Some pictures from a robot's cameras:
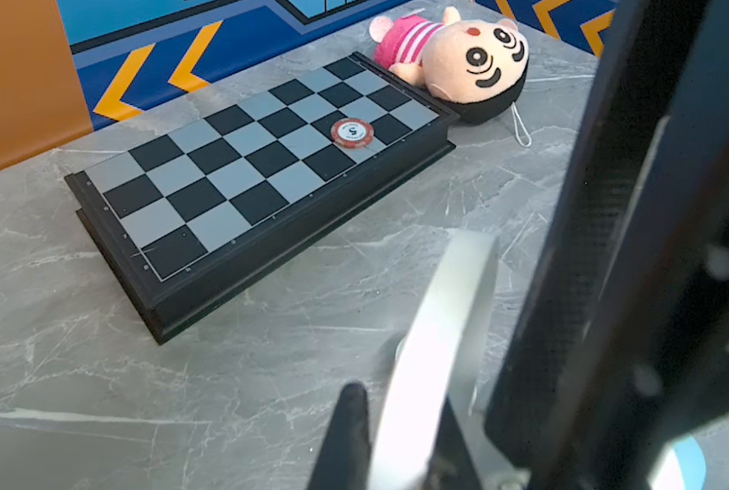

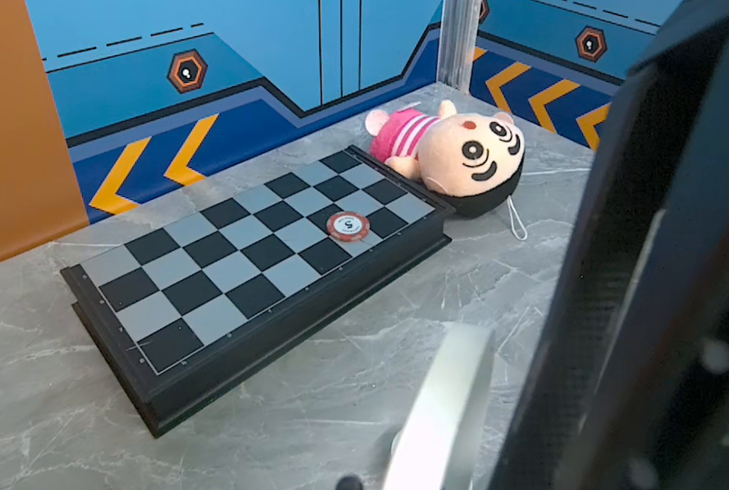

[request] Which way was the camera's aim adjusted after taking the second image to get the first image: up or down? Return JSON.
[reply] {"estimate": "down"}
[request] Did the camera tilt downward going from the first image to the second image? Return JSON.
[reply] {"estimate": "no"}
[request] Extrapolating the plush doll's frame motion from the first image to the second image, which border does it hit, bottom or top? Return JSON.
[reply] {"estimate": "bottom"}
